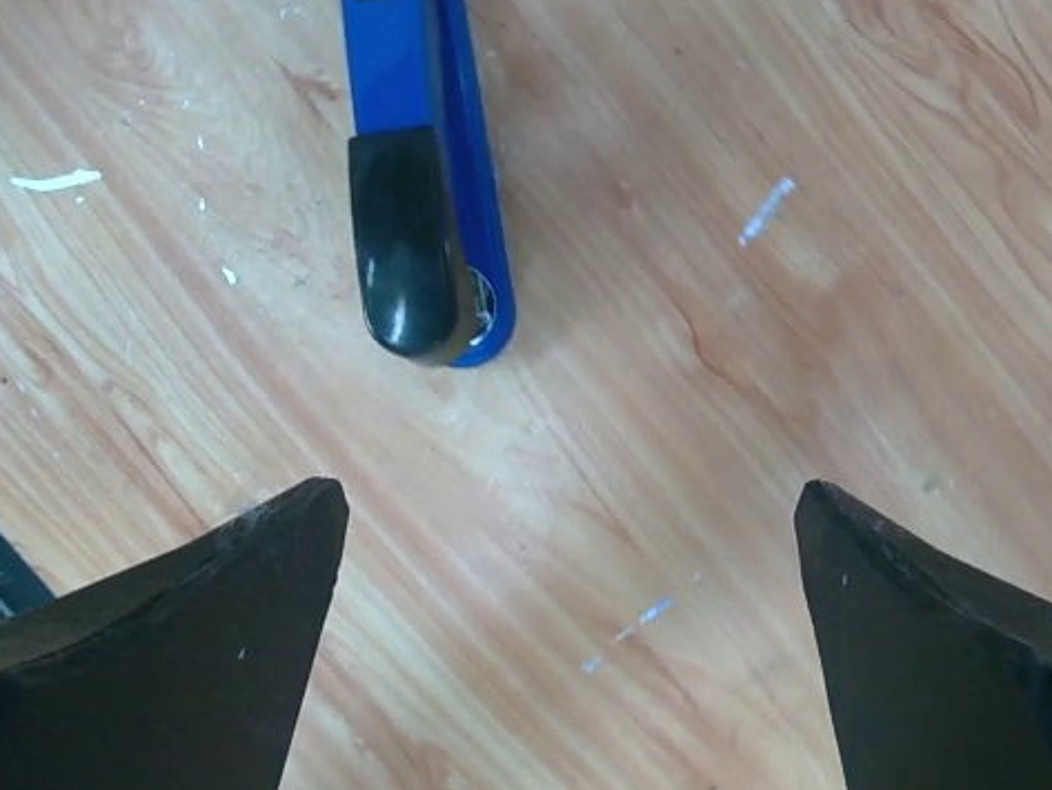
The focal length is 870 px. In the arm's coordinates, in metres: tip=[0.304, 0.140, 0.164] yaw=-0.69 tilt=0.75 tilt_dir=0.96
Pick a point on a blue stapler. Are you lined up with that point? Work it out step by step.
Blue stapler: pixel (430, 254)
Going straight down, the gripper lands at: (618, 394)
Error right in the picture ≈ -0.048 m
Error up in the picture ≈ 0.046 m
Picture right, in the arm's axes = (cos(yaw), sin(yaw)) = (cos(-0.69), sin(-0.69)) = (0.771, -0.637)
Picture up, in the arm's axes = (-sin(yaw), cos(yaw)) = (0.637, 0.771)
Move = error right * picture right + error up * picture up = -0.048 * (0.771, -0.637) + 0.046 * (0.637, 0.771) = (-0.008, 0.066) m
New position = tip + move = (0.304, 0.140) + (-0.008, 0.066) = (0.296, 0.206) m
Length of the move = sqrt((-0.008)^2 + 0.066^2) = 0.066 m
Lined up (within 0.02 m)? 0.066 >= 0.02, so no
